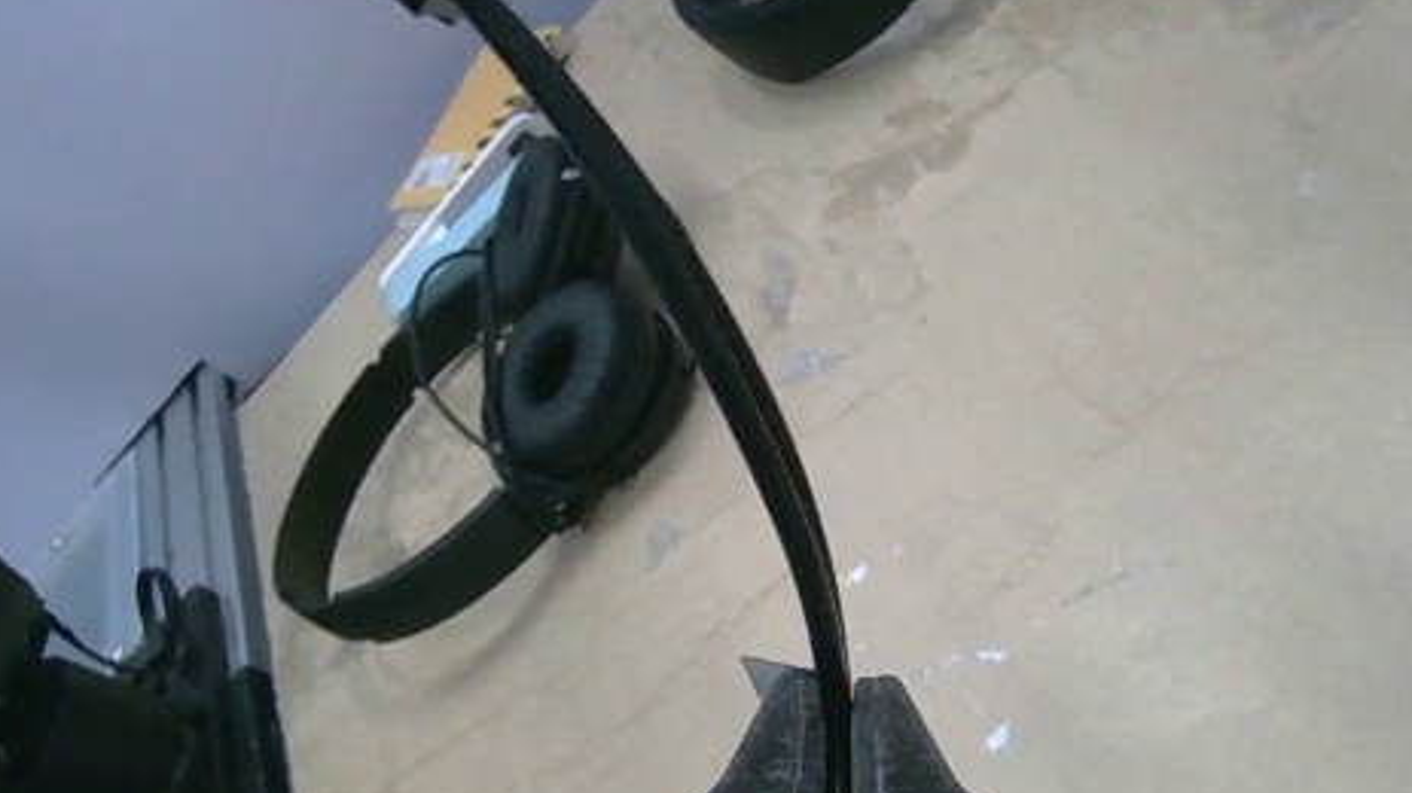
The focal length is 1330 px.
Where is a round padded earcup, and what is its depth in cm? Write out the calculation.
Position in the image: (584, 358)
Edge pixels: (530, 468), (617, 294)
Span in pixels = sqrt((617 - 530)^2 + (468 - 294)^2) = 195 px
Real span: about 6.3 cm
Depth = focal length * real span / span in pixels = 1330 * 6.3 / 195 = 43.0 cm
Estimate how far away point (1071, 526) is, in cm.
32.6
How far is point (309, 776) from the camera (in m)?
0.487
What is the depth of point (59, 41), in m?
0.617
